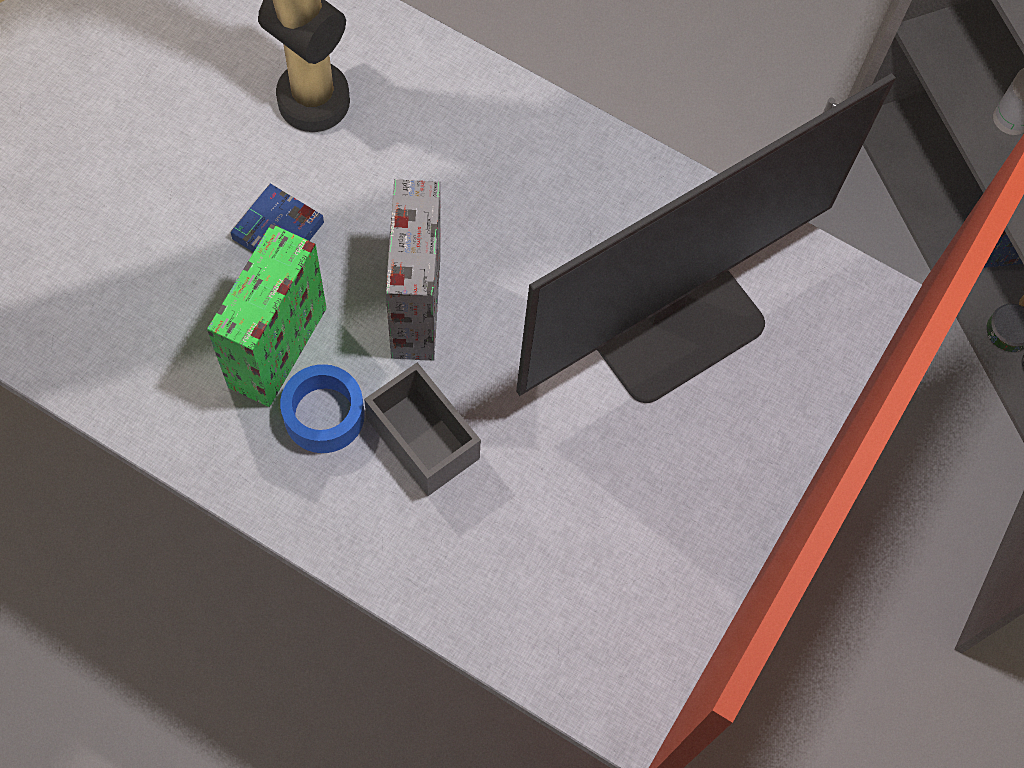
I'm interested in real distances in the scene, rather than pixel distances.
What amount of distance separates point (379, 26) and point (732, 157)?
0.927 metres

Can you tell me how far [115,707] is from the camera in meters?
2.454

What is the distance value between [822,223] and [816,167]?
1019mm

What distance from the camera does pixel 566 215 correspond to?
2104 mm

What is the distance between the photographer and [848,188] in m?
2.877

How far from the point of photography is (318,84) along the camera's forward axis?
2.066m

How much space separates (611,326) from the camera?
6.226 feet

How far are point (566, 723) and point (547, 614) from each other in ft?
0.450

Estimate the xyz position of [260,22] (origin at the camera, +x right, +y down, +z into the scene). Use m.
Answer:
(-0.330, -0.474, 1.967)

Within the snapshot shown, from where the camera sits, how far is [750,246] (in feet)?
6.444

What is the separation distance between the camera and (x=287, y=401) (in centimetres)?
193.1

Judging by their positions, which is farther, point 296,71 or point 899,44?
point 899,44

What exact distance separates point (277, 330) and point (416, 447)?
245mm

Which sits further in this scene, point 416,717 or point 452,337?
point 416,717

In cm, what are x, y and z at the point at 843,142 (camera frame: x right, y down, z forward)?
(40.4, -29.5, 183.1)

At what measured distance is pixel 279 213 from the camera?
206.0 cm

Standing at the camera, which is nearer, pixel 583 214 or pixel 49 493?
pixel 583 214
